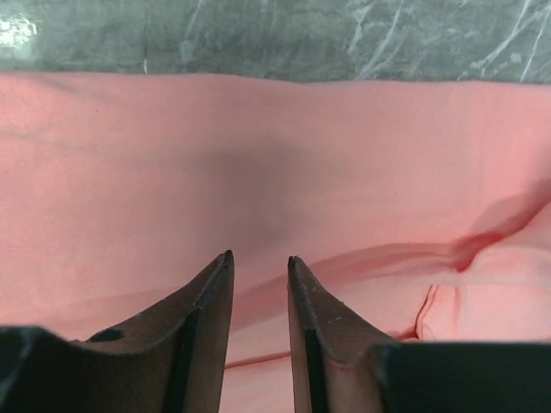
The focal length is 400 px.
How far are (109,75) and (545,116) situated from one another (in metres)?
0.248

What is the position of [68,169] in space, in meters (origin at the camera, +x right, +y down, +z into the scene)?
(-0.076, -0.014, 0.147)

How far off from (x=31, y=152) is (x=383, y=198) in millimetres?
161

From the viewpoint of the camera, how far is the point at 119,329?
77 mm

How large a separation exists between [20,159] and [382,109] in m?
0.155

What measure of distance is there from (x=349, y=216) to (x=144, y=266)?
0.339 feet

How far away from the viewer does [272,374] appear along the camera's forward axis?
0.719 ft

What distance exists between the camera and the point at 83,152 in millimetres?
147

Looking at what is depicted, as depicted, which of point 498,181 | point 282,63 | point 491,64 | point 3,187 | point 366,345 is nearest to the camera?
point 366,345

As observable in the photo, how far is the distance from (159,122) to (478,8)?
0.167 metres

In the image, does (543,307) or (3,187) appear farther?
(543,307)

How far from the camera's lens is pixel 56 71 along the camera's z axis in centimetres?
13.7

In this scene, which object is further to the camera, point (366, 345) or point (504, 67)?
point (504, 67)

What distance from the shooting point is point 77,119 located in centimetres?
14.3

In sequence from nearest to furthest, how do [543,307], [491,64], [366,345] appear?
1. [366,345]
2. [491,64]
3. [543,307]

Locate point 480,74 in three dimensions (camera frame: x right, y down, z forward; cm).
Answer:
(11.0, -7.1, 21.4)

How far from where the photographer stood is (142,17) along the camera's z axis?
143 millimetres

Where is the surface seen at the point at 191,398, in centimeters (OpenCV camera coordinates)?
(-1.7, 3.9, 7.9)

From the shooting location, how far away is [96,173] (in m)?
0.151

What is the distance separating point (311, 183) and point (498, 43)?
5.07 inches

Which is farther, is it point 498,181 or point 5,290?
point 498,181

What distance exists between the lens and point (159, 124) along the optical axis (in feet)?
0.510

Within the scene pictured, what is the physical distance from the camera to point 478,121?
0.223 metres
